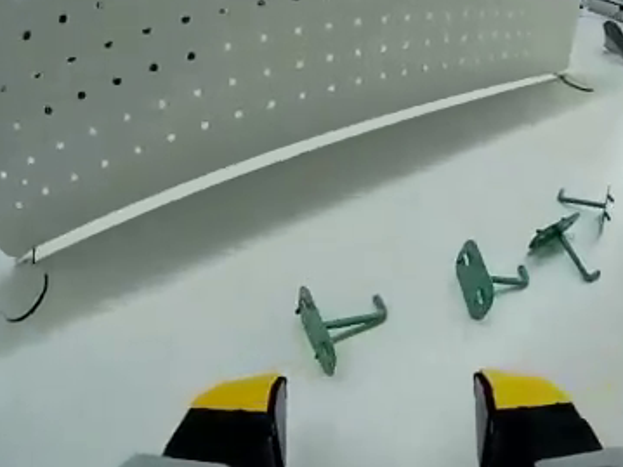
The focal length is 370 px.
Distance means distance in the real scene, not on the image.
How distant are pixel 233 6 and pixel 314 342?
20.5 cm

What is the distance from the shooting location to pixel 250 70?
23.7cm

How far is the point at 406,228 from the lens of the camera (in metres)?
0.23

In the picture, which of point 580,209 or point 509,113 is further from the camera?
point 509,113

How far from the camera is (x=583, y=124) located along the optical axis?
31.3 centimetres

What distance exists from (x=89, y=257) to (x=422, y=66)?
323 mm

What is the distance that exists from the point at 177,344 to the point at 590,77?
661 mm

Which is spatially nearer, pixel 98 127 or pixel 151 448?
pixel 151 448

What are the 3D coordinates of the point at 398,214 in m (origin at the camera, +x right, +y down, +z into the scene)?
(0.057, -0.012, 0.236)

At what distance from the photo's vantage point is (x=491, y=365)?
0.498 feet

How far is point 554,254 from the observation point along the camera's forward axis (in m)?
0.19

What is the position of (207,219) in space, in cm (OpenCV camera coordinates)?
(-7.3, -0.9, 25.0)

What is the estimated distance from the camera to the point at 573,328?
155 mm

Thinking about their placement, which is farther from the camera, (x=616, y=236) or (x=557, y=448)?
(x=616, y=236)

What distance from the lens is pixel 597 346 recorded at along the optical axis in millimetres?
144

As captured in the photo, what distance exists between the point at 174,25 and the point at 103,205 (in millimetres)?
135

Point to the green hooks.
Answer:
[335, 327]

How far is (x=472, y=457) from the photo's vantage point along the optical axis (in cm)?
12.2
